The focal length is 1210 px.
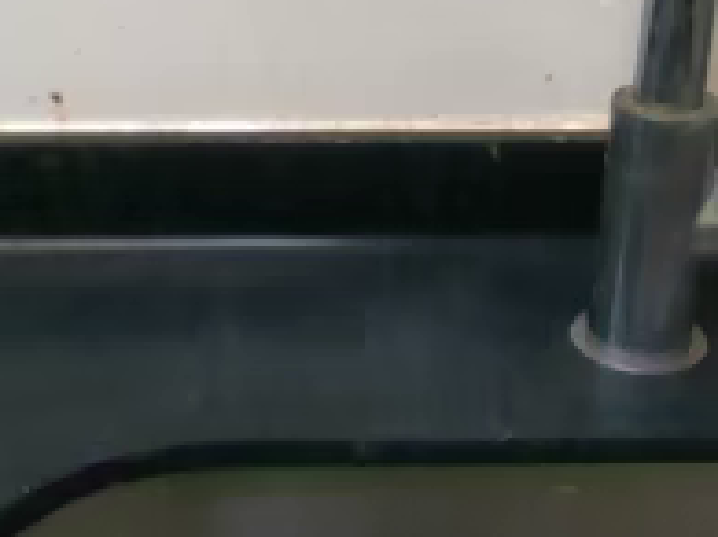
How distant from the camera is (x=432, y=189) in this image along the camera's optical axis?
0.502 meters

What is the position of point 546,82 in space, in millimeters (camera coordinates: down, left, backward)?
(-77, -77, -496)

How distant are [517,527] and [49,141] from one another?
0.241 meters

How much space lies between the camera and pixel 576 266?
0.495m

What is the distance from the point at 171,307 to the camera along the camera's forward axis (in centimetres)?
46.8

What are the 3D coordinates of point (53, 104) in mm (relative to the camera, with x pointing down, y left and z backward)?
(-67, 125, -493)

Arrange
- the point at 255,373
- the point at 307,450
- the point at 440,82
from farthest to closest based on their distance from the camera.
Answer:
1. the point at 440,82
2. the point at 255,373
3. the point at 307,450

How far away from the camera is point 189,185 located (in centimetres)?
49.7

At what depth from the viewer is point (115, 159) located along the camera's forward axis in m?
0.491

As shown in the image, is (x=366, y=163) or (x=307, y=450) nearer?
(x=307, y=450)

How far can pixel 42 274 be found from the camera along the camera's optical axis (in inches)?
19.30

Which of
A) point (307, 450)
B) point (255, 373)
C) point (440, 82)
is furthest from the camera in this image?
point (440, 82)

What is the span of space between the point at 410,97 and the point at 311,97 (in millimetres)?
41

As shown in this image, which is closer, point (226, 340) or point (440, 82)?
point (226, 340)

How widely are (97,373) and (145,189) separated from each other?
98 millimetres

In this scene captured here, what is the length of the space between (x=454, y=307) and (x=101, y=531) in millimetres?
163

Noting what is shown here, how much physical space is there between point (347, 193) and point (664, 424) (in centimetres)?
16.8

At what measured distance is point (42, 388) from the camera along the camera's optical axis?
42.2cm

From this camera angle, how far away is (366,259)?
19.65 inches

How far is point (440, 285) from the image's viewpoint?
481mm

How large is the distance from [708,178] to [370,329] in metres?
0.135

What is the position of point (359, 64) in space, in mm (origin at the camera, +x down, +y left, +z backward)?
(-83, 0, -490)
